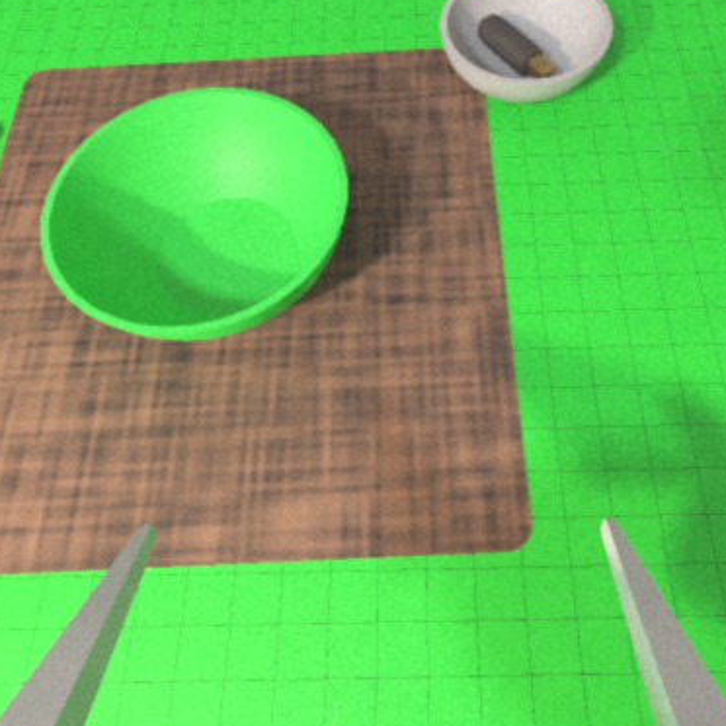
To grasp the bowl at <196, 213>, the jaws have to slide left.
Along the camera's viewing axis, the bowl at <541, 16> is 30.2 cm out.
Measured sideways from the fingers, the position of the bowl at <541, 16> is 7.6 cm to the right.
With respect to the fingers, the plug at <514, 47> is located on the right.
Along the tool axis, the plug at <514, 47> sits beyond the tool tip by 23.6 cm.
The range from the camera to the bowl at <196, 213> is 26.5 cm.
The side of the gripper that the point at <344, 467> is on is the left.
